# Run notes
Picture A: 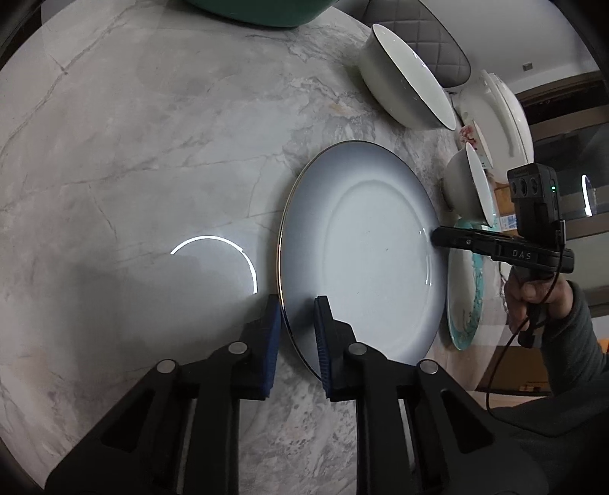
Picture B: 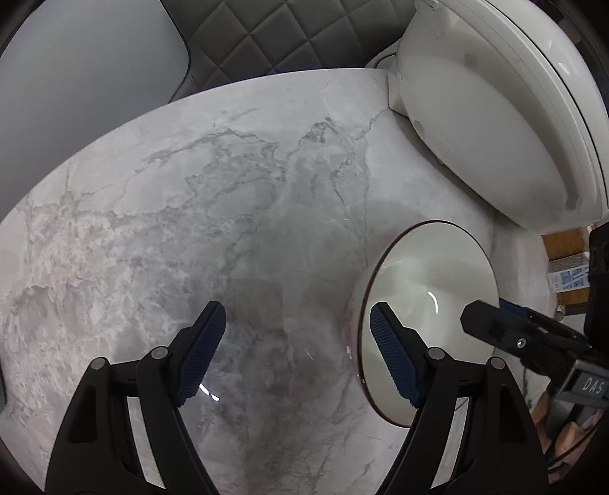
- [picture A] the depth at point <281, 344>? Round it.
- 0.14 metres.
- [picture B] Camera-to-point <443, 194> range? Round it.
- 0.23 metres.
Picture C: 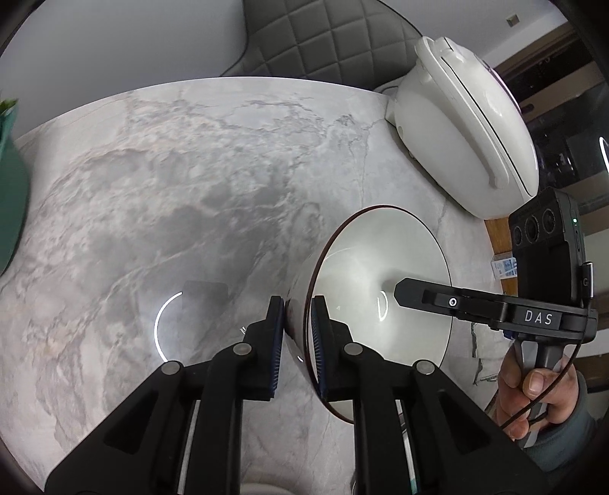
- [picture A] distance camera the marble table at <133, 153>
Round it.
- 0.11 metres.
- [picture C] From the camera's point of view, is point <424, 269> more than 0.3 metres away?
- No.
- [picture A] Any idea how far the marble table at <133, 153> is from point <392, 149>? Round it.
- 0.26 metres.
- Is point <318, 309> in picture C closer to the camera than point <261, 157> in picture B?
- Yes.
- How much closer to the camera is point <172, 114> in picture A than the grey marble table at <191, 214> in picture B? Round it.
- 0.04 metres.
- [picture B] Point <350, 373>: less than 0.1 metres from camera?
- No.
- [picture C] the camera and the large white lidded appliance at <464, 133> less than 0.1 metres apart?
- No.
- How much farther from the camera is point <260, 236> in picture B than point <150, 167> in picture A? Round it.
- 0.06 metres.
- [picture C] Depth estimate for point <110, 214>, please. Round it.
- 0.17 metres.
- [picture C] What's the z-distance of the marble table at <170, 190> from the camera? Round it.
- 0.20 metres.
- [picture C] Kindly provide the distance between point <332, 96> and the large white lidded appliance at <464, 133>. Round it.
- 0.23 metres.
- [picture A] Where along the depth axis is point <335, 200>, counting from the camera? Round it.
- 0.18 metres.
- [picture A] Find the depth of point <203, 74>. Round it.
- 0.13 metres.
